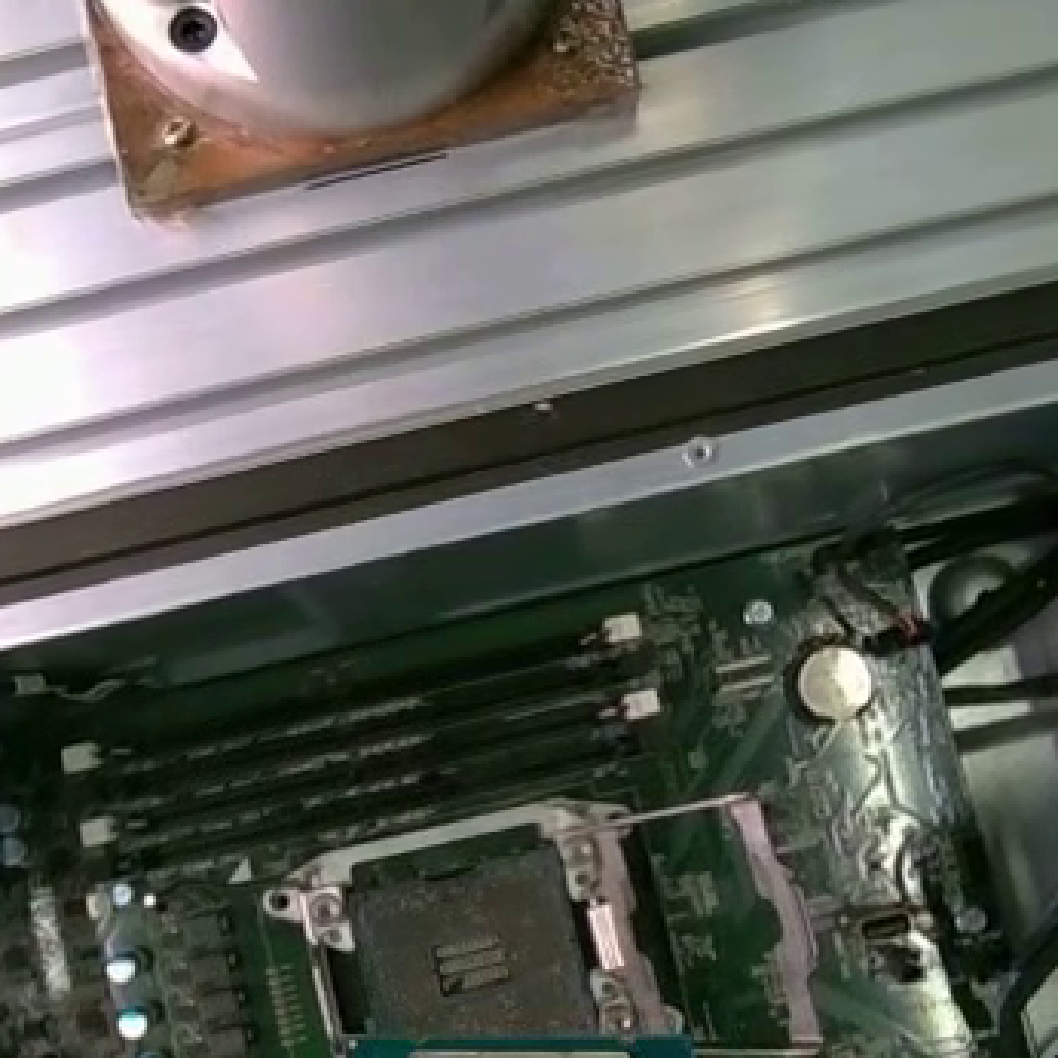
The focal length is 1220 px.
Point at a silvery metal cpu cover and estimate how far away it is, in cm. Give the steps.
Pixel: (279, 47)
Edge pixels: (133, 50), (518, 50)
Size in the image = 518 − 133 = 385 px
Real size ≈ 11.1 cm
Distance = focal length × real size ÷ size in the image = 1220 × 11.1 ÷ 385 = 35.2 cm
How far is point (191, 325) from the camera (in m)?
0.364
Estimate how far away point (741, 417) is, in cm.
18.6
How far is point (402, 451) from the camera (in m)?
0.187
